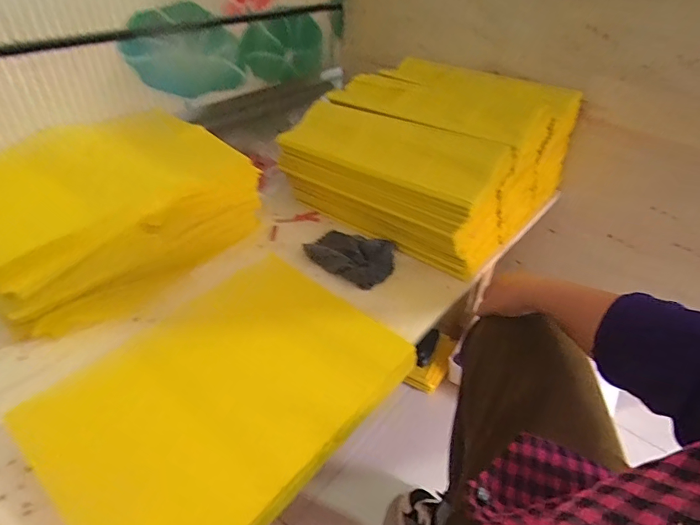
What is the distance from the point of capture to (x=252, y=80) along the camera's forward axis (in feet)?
3.21

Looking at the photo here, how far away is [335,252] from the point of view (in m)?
0.68

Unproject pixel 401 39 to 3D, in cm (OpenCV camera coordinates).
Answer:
(13.3, -56.9, 110.6)

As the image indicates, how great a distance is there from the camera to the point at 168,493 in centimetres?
41.8

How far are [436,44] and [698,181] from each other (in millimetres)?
653

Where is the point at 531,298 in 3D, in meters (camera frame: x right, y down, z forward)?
(0.227, 0.045, 0.532)

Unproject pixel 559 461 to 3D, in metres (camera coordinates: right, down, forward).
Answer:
(0.207, 0.195, 0.419)

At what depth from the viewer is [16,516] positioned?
0.42 meters

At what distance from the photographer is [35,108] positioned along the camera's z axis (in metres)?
0.70

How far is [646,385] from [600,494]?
20.7 cm

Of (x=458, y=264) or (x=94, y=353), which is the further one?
(x=458, y=264)

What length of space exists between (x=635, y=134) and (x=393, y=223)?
20.16 inches

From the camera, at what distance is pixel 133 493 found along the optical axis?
1.353 ft

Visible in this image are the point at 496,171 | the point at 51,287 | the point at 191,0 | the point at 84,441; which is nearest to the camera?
the point at 84,441

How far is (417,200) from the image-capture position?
638mm

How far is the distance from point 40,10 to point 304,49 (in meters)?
0.57

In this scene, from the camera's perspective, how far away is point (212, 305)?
0.58 m

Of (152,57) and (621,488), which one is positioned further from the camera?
(152,57)

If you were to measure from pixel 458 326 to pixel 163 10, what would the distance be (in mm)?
912

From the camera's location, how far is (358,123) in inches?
28.71

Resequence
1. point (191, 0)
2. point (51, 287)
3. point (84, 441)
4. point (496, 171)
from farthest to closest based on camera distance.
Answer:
point (191, 0), point (496, 171), point (51, 287), point (84, 441)

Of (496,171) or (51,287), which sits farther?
(496,171)

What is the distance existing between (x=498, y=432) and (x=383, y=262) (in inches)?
11.28
